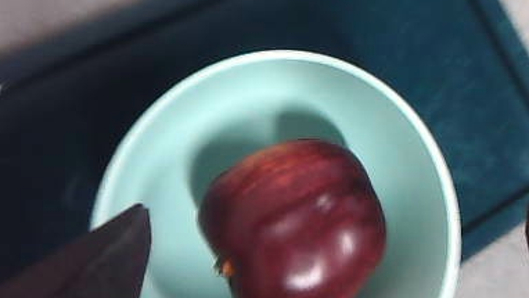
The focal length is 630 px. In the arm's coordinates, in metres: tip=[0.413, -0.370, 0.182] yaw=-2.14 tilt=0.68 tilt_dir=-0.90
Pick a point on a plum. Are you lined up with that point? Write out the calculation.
Plum: at (292, 234)
Where the gripper would land, going straight down: (273, 230)
Error right in the image ≈ 0.006 m
Error up in the image ≈ -0.001 m
Image right, in the arm's axes = (cos(yaw), sin(yaw)) = (cos(-2.14), sin(-2.14)) = (-0.539, -0.842)
Image up, in the arm's axes = (-sin(yaw), cos(yaw)) = (0.842, -0.539)
Move = error right × image right + error up × image up = 0.006 × (-0.539, -0.842) + (-0.001) × (0.842, -0.539) = (-0.004, -0.005) m
New position = tip + move = (0.413, -0.370) + (-0.004, -0.005) = (0.409, -0.375) m
Distance to move = √((-0.004)² + (-0.005)²) = 0.006 m
Lined up (within 0.02 m)? 0.006 < 0.02, so yes
